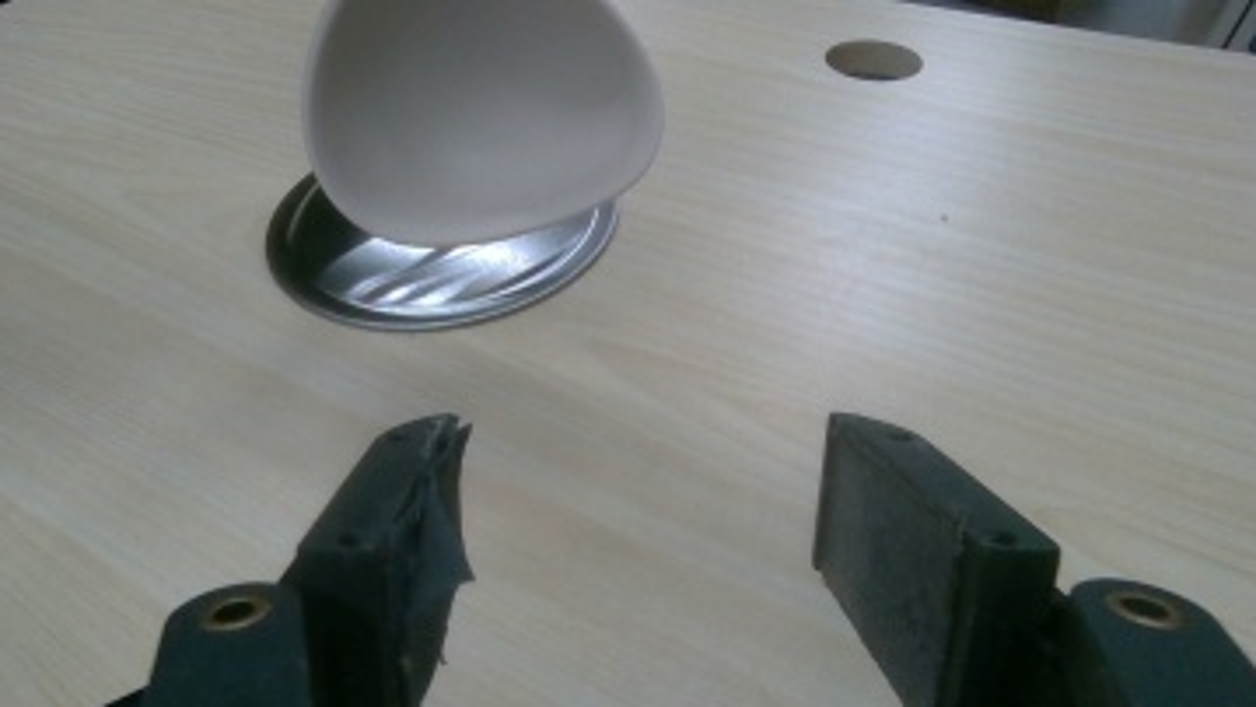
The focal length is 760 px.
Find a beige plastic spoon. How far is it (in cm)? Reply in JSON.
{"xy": [484, 110], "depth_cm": 18.4}
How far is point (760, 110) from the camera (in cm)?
37.1
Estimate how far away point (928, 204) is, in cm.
31.5
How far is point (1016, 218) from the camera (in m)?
0.306
